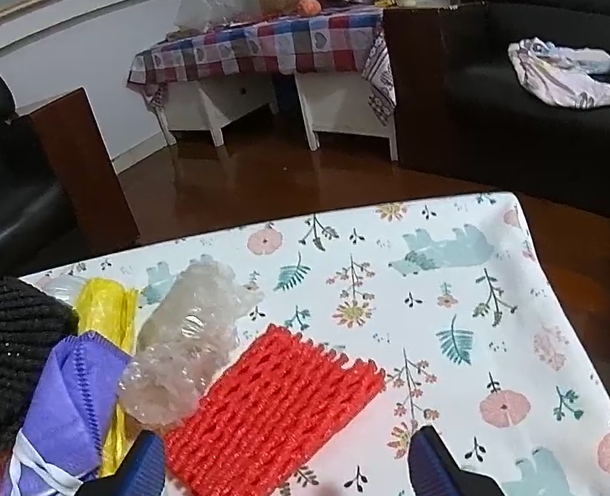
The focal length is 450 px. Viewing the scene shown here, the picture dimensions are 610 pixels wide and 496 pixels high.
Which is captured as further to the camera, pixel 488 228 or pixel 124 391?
pixel 488 228

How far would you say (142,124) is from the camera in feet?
6.836

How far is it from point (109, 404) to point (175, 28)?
91.66 inches

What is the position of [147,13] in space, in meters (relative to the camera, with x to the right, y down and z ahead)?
(-0.753, -1.197, 1.907)

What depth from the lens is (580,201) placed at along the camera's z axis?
1081mm

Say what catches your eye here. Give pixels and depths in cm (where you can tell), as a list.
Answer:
- red foam mesh sleeve (271, 418)
- yellow plastic bag (104, 302): 19.0 cm
- crumpled clear plastic bottle (185, 337)

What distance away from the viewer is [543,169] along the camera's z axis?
1.110 m

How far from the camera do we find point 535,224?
1092 millimetres

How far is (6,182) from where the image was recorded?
4.036 ft

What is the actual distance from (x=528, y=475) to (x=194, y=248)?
246 millimetres

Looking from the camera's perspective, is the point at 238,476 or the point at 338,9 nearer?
the point at 238,476

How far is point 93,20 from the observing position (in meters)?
1.699

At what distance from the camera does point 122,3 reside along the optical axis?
178.0cm

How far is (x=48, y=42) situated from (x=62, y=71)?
0.515 ft

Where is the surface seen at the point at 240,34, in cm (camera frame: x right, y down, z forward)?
(-22.9, -81.0, 153.3)

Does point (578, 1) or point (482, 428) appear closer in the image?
point (482, 428)

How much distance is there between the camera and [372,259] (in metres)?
0.270

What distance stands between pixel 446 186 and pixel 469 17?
22.45 inches
